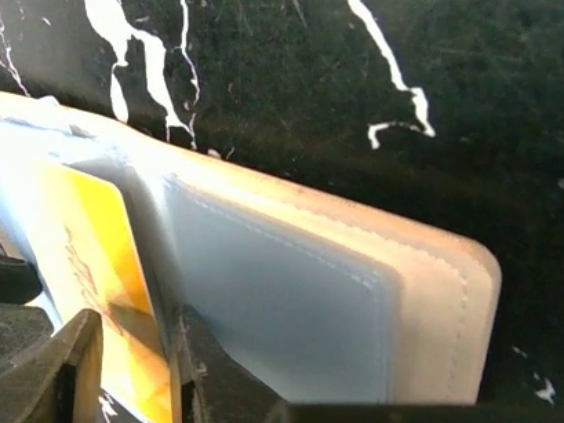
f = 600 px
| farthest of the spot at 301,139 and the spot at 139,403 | spot at 139,403 |
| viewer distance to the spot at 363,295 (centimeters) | 10 |
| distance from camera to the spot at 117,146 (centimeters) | 12 |
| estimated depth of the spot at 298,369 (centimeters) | 12 |
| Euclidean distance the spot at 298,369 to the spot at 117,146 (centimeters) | 6 |
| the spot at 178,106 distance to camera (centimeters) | 11 |
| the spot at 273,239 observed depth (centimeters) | 11 |
